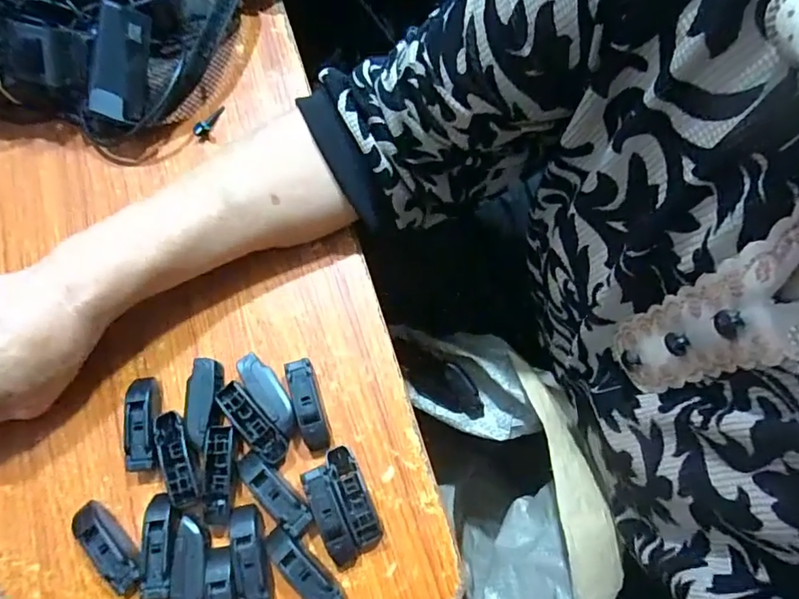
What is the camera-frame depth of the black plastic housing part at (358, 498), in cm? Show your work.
Edge pixels: (334, 447), (373, 547)
Physical span across the line of sight ≈ 6.3 cm
Span in pixels = √((373 - 334)² + (547 - 447)²) = 107 px
Focal length ≈ 520 px
Distance = focal length × physical span / span in pixels = 520 × 6.3 / 107 = 30.6 cm
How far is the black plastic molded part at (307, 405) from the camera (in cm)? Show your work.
Edge pixels: (296, 360), (319, 451)
Physical span across the line of sight ≈ 5.8 cm
Span in pixels = √((319 - 296)² + (451 - 360)²) = 94 px
Distance = focal length × physical span / span in pixels = 520 × 5.8 / 94 = 32.1 cm
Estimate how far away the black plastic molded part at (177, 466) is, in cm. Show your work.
Edge pixels: (163, 413), (191, 507)
Physical span across the line of sight ≈ 5.9 cm
Span in pixels = √((191 - 163)² + (507 - 413)²) = 98 px
Distance = focal length × physical span / span in pixels = 520 × 5.9 / 98 = 31.3 cm
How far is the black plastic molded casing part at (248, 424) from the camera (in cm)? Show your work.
Edge pixels: (222, 388), (284, 461)
Physical span across the line of sight ≈ 5.9 cm
Span in pixels = √((284 - 222)² + (461 - 388)²) = 96 px
Distance = focal length × physical span / span in pixels = 520 × 5.9 / 96 = 32.0 cm
